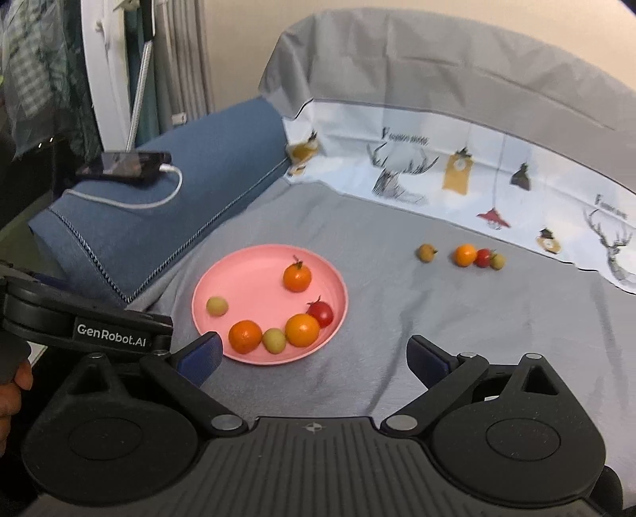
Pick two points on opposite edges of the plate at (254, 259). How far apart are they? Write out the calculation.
Physical size ≈ 19.7 cm
Opposite edges: (191, 305), (348, 305)
Apparent size = 348 - 191 = 157 px
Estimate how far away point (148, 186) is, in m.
0.348
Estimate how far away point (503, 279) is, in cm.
42.3
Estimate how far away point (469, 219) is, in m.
0.547
